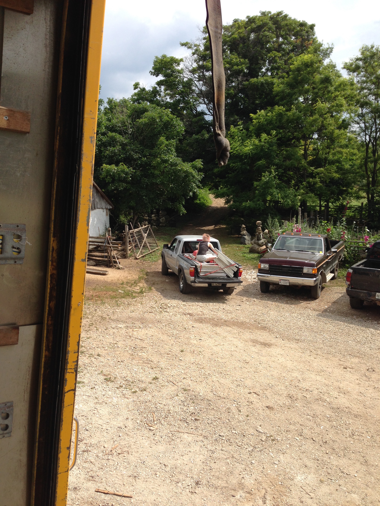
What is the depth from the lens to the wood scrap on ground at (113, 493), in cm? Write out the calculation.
Edges: (95, 489), (132, 496)
True size parallel to the image plane: about 33.0 cm
Size in the image = sqrt((132 - 95)^2 + (496 - 489)^2) = 38 px
Focal length: about 380 px
Depth = focal length * true size / size in the image = 380 * 33.0 / 38 = 330.0 cm
